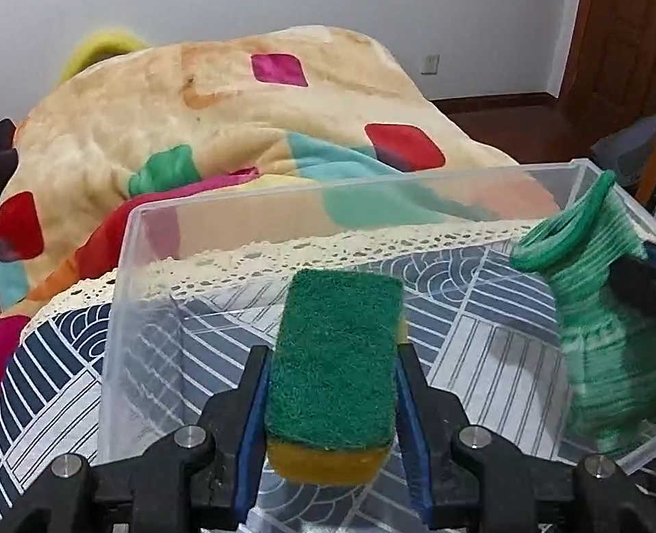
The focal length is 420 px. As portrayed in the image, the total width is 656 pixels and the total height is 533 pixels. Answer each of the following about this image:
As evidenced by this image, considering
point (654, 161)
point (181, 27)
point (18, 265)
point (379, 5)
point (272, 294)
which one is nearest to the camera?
point (272, 294)

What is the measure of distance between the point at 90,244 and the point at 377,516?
365mm

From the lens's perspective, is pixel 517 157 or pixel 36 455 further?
pixel 517 157

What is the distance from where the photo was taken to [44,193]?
443mm

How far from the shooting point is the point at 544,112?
1956mm

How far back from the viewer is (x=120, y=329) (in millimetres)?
125

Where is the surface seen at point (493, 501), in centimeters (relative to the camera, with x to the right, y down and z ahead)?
(2.8, 4.0, 6.0)

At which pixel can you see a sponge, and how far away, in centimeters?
[335, 357], 10.8 centimeters

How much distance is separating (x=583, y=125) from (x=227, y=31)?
5.846 feet

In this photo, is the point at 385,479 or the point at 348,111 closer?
the point at 385,479

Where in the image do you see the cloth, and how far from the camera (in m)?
(54, 392), 0.179 m

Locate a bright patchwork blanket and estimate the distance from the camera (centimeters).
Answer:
(225, 111), 52.1 centimeters

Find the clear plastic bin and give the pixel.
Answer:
(143,248)

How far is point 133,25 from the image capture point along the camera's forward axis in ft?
3.592

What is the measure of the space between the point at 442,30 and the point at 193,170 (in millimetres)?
1535

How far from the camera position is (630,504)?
0.052 metres

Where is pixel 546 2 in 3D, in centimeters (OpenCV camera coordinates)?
(108.2, -129.9, 157.7)

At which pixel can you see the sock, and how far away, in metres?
(602,316), 0.146 metres

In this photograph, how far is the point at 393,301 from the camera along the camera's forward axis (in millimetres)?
124

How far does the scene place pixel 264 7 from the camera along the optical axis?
48.50 inches

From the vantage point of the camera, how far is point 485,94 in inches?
73.55

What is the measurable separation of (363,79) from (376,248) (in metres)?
0.500
